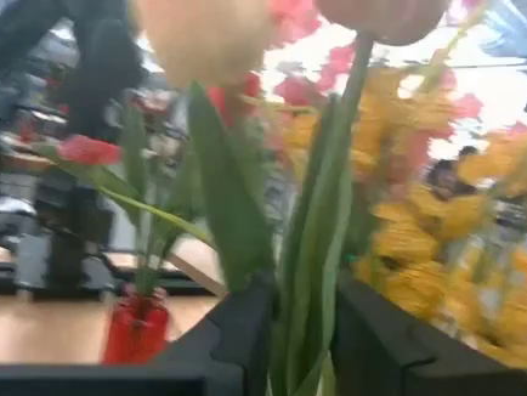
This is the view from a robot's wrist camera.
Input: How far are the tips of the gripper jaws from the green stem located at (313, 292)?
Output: approx 1.8 cm
